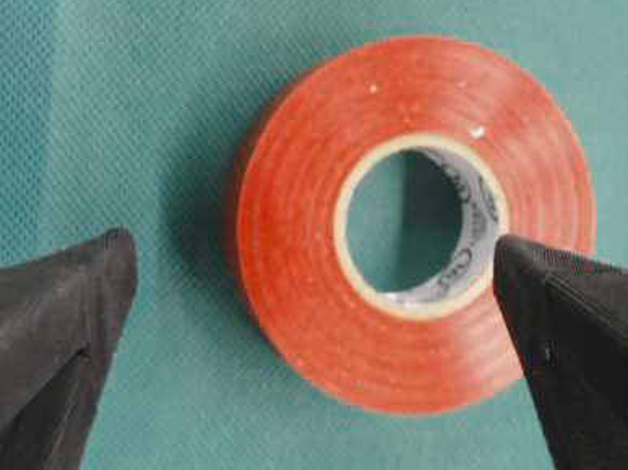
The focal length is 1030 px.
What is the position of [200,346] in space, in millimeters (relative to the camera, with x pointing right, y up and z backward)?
(-23, -23, -214)

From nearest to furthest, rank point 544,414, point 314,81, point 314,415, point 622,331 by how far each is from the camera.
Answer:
1. point 622,331
2. point 544,414
3. point 314,81
4. point 314,415

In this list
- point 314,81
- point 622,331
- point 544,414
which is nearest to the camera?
point 622,331

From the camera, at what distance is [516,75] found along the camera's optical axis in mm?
207

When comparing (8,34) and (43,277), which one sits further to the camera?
(8,34)

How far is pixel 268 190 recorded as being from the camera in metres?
0.20

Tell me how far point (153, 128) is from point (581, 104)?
0.10m

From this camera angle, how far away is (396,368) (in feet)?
0.67

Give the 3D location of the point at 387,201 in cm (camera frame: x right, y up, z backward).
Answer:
(1.6, 0.7, -22.2)

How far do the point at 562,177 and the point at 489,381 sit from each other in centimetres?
4.4

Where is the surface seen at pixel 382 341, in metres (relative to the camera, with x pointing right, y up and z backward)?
(0.013, -0.021, -0.204)

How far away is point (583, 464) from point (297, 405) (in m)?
0.10

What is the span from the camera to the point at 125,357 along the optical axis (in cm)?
21.0

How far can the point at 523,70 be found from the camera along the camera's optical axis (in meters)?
0.21

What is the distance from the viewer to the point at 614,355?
0.389 feet

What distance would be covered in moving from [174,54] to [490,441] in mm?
110

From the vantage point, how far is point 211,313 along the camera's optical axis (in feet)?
0.70

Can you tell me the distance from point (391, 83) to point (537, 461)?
3.77 inches

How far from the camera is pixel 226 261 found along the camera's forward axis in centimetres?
21.3

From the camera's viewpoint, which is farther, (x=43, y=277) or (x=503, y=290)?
(x=503, y=290)

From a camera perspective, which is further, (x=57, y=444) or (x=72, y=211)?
(x=72, y=211)

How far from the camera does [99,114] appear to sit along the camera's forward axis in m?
0.20

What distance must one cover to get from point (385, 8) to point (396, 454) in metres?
0.10
